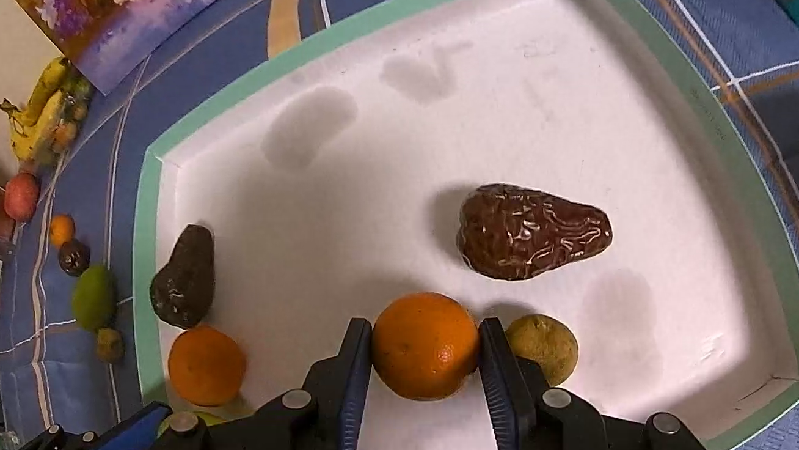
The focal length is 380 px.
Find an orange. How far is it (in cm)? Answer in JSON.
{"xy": [424, 337], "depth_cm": 10.5}
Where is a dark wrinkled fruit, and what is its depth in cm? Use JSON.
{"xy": [183, 288], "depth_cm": 15.2}
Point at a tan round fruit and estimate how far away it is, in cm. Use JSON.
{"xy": [536, 337], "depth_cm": 11.0}
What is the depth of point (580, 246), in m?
0.12
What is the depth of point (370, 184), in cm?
16.7
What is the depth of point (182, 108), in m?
0.23
